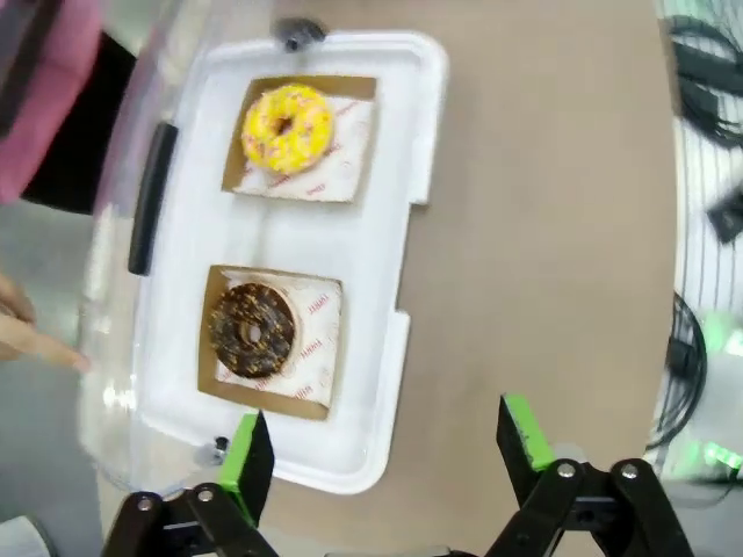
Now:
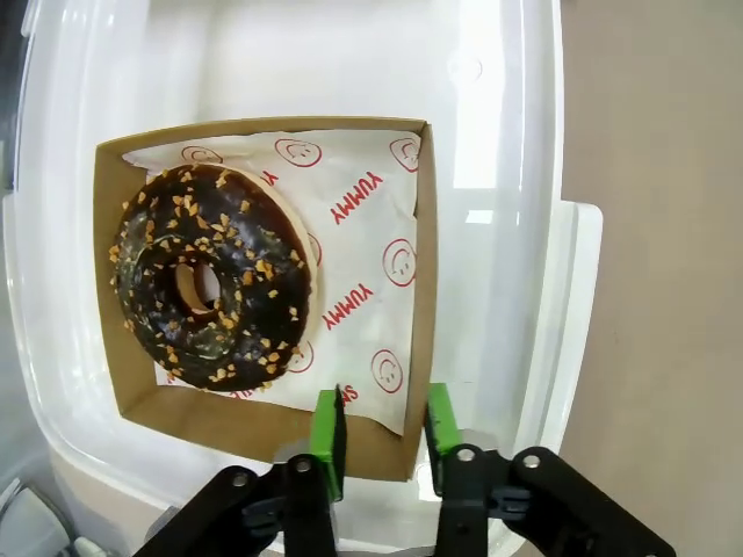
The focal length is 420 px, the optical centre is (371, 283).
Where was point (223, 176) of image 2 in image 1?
[268, 290]
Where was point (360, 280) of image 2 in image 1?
[317, 337]
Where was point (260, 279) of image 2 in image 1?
[277, 331]
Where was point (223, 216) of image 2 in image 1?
[266, 305]
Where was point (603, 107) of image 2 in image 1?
[426, 270]
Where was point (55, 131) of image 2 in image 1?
[174, 244]
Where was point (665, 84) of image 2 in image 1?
[462, 256]
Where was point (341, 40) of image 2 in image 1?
[319, 236]
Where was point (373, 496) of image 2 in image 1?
[314, 443]
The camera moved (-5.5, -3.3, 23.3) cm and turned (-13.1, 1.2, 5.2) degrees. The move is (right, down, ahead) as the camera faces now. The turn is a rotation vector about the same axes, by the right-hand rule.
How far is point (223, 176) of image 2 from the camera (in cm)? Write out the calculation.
Same point in image 1: (268, 290)
Lens distortion: too large to triangulate
Estimated depth ≈ 13.8 cm
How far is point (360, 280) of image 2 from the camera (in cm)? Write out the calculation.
Same point in image 1: (317, 337)
Lens distortion: small
Without the rotation = (317, 337) rotated by (13.1, -1.2, -5.2) degrees = (309, 246)
Shift in x = 309 − 360 = -51 px
Pixels from centre = 309 − 371 = -62 px
Depth = (focal length × move right − pixels from centre × move ahead) ÷ shift = (420 × (-5.5) − (-62) × 23.3) ÷ (-51) = (-2310 − (-1444.6)) ÷ (-51) = -865.4 ÷ (-51) = 17.0 cm
